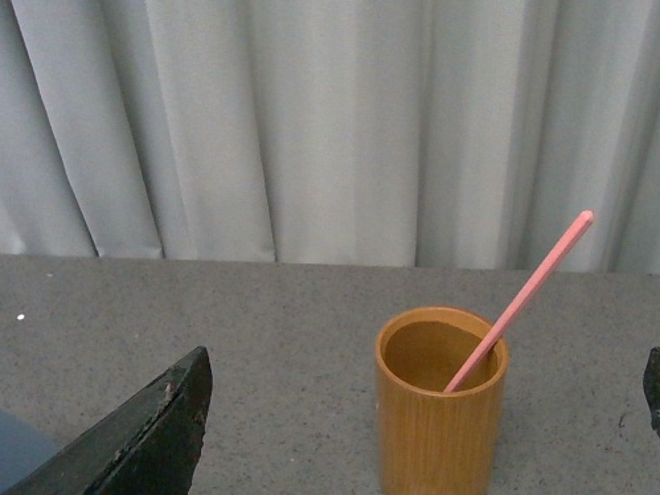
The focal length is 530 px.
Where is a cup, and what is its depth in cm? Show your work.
Pixel: (437, 436)
Edge pixels: (378, 416), (499, 416)
Apparent size = 499 - 378 = 121 px
Actual size ≈ 7.4 cm
Depth = focal length × actual size / apparent size = 530 × 7.4 / 121 = 32.4 cm
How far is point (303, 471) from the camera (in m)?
0.398
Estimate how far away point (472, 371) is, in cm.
34.3
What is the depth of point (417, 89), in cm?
54.3
